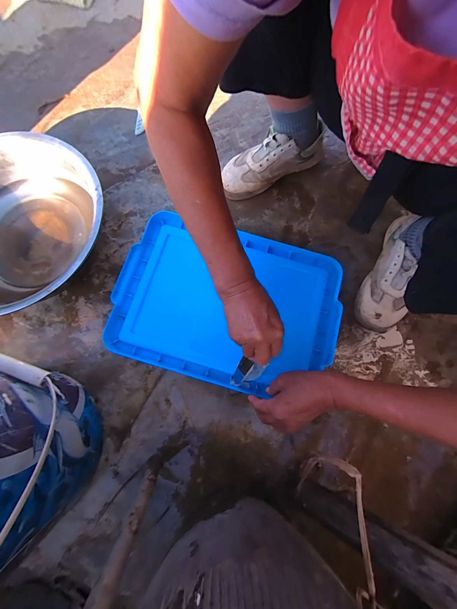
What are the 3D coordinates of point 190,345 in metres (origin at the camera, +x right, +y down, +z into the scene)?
(-0.073, 0.078, 0.459)

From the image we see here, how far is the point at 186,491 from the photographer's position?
409 millimetres

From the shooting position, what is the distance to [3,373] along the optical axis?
0.307 metres

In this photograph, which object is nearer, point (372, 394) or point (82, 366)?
point (372, 394)

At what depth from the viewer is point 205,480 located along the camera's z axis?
1.351 feet

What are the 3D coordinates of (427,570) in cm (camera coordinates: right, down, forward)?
(19.1, 25.6, 23.0)

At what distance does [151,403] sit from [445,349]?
0.580 m

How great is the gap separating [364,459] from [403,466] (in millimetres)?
83

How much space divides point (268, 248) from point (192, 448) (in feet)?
1.335

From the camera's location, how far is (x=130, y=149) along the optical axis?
555mm

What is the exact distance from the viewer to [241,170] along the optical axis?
496mm

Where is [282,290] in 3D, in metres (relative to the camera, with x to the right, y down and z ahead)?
(0.110, -0.029, 0.491)

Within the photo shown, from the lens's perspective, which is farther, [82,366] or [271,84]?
[82,366]

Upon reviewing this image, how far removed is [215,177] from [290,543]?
409 mm

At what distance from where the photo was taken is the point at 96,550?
39.0cm

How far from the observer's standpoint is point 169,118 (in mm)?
236

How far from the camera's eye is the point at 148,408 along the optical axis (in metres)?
0.439

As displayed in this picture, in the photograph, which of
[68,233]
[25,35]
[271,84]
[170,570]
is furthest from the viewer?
[25,35]

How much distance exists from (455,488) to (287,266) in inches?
18.54

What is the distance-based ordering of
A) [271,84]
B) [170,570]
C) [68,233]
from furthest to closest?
[68,233], [271,84], [170,570]

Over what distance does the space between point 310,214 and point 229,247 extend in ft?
1.032

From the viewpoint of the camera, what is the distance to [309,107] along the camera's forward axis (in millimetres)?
401

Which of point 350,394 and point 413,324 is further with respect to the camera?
point 413,324
